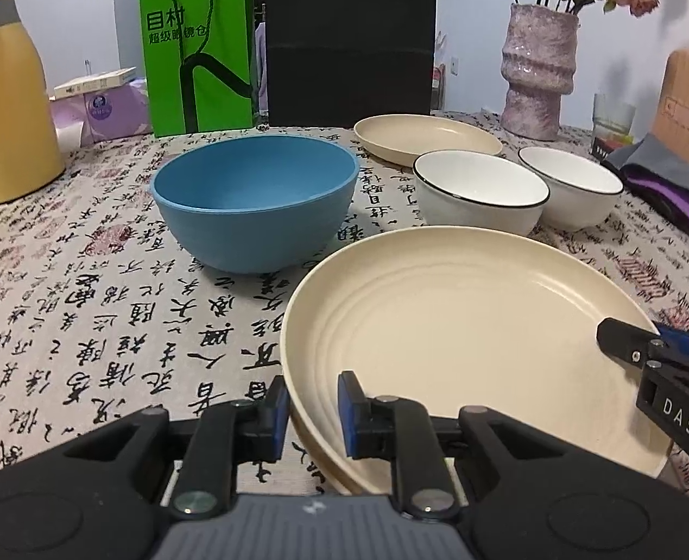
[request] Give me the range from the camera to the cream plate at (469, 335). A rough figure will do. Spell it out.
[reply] two hundred twenty-two millimetres
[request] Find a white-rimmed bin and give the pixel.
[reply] no white-rimmed bin visible
